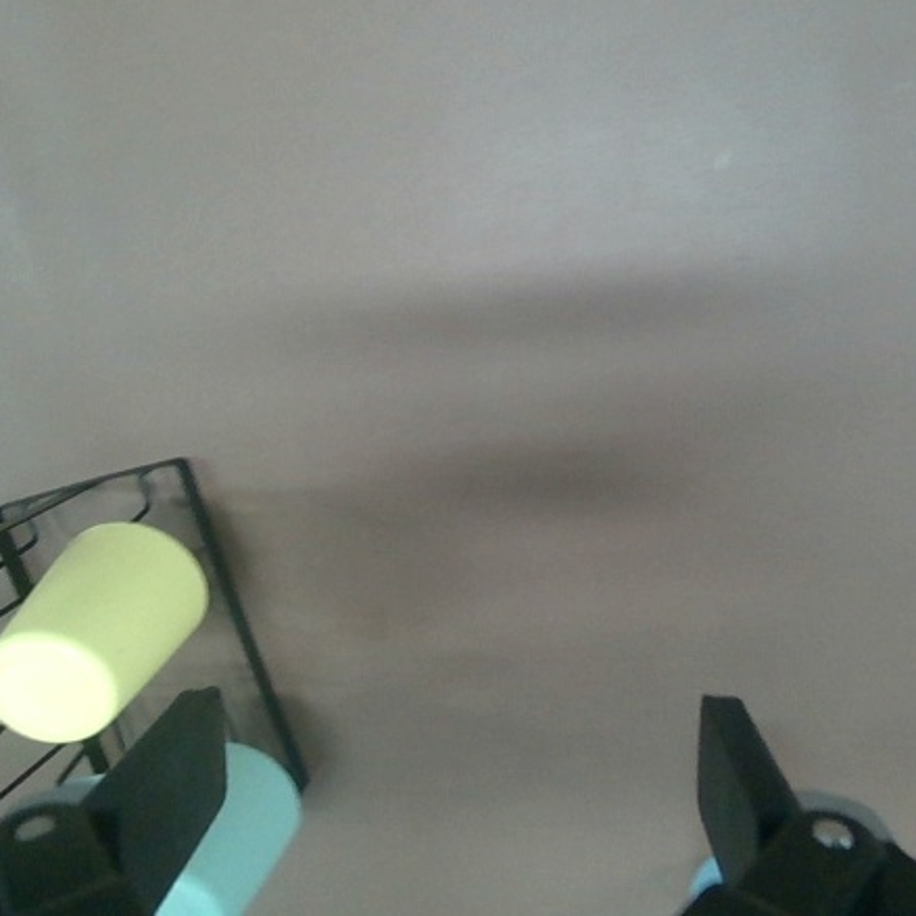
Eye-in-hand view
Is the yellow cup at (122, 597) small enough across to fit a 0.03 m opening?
No
